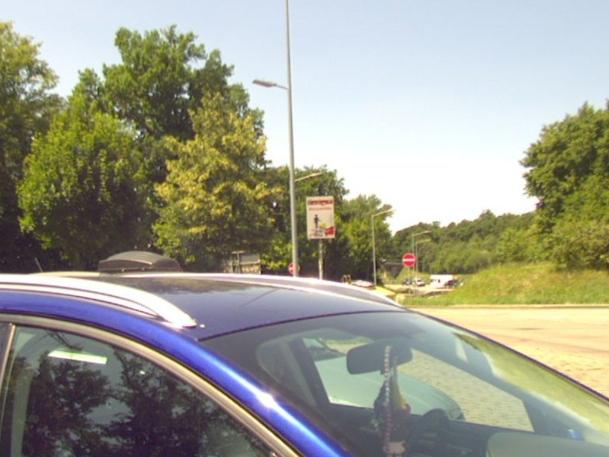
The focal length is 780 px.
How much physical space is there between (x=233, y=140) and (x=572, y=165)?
30740 millimetres

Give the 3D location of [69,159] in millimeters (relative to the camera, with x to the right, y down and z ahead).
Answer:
(-10683, -3059, 34504)

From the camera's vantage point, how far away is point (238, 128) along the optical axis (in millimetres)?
24615

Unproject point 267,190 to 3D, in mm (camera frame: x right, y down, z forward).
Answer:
(-1218, -1128, 24248)

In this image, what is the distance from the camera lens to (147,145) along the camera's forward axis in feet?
223

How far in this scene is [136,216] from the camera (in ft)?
120

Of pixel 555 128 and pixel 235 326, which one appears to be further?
pixel 555 128

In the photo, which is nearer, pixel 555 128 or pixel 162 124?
pixel 555 128

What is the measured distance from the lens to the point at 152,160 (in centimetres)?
6762

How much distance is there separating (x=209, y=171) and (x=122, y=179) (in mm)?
11357

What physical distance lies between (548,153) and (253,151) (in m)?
31.0

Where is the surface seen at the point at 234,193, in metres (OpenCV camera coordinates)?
(-2.22, -1.05, 24.01)

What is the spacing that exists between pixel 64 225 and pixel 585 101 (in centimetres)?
3355

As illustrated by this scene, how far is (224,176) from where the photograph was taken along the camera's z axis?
24.1 m

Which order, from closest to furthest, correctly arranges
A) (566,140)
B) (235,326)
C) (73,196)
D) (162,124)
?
(235,326) < (73,196) < (566,140) < (162,124)

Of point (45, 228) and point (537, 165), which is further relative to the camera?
point (537, 165)

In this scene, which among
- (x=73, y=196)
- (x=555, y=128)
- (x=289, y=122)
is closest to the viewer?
(x=289, y=122)

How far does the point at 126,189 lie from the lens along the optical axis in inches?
1365

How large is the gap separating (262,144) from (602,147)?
98.6 ft

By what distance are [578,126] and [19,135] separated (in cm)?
3548

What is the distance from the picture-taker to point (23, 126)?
47.0 m

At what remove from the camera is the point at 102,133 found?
35.8 meters

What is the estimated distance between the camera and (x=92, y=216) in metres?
34.1
